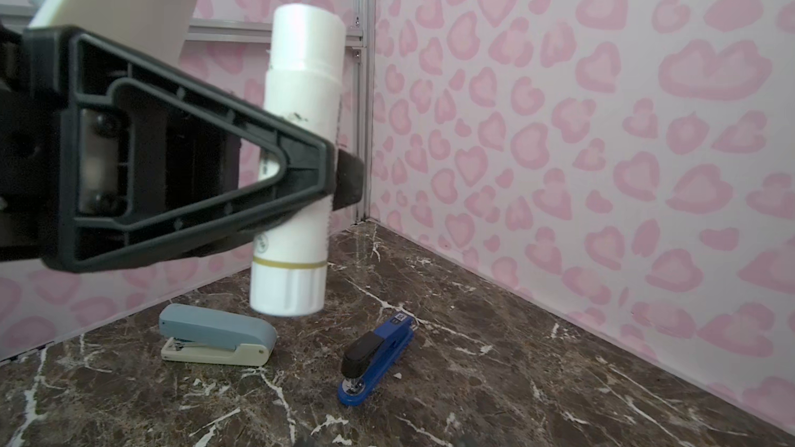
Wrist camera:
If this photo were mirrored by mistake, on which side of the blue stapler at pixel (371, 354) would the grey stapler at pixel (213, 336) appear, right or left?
right

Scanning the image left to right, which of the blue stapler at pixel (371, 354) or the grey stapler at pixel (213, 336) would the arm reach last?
the blue stapler

